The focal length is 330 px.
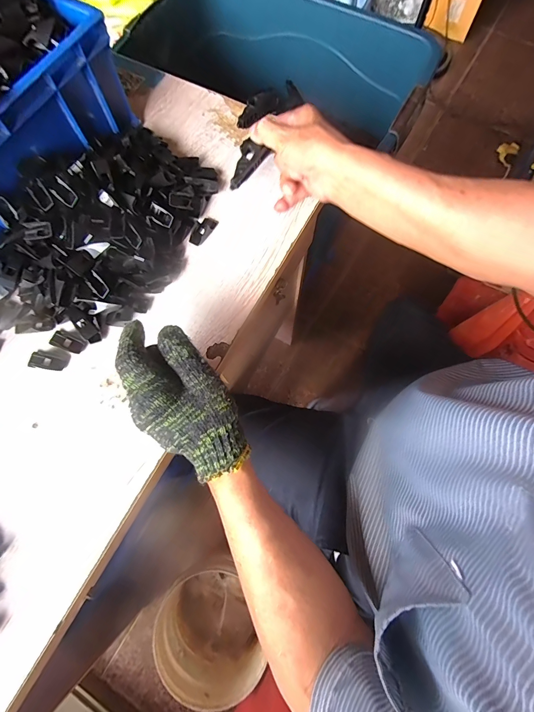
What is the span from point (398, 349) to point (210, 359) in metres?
0.95

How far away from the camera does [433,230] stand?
0.32 meters

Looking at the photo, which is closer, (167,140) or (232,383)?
(167,140)

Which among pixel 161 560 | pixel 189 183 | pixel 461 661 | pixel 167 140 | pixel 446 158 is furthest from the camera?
pixel 446 158

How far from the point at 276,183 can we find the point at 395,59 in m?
0.48

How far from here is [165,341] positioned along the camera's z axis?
0.29m

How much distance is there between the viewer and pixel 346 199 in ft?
1.17

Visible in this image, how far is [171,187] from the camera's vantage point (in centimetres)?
41.1

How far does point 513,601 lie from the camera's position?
0.18m

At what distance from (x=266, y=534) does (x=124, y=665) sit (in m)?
1.05

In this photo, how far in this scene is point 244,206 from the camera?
428 millimetres

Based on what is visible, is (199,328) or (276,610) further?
(199,328)

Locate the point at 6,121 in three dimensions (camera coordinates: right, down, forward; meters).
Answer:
(-0.259, -0.233, 0.326)

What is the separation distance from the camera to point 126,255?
38.3 centimetres

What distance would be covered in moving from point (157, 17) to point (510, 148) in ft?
4.78

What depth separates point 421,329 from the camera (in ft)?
3.71

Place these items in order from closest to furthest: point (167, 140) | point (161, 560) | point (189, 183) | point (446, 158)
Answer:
point (189, 183)
point (167, 140)
point (161, 560)
point (446, 158)

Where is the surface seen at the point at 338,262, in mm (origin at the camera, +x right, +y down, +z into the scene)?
(242, -317, 1117)

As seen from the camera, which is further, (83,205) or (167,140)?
(167,140)

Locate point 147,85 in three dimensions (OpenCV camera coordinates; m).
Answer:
(-0.183, -0.415, 0.503)

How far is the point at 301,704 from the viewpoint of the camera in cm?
27.5

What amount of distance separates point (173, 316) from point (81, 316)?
10.1cm

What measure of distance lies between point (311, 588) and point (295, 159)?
42.7 centimetres
